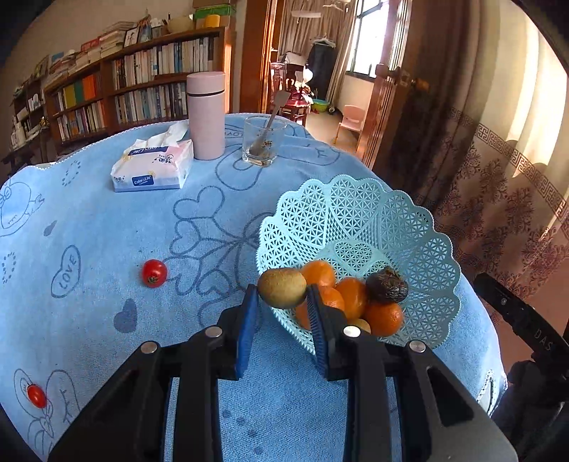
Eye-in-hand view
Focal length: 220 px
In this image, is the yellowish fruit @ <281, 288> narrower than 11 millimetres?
No.
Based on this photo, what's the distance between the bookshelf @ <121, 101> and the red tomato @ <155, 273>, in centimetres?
146.1 centimetres.
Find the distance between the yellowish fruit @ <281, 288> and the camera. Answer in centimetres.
11.4 centimetres.
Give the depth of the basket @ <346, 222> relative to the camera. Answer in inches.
10.4 inches.
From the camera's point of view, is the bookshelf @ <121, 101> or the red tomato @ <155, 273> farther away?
The bookshelf.
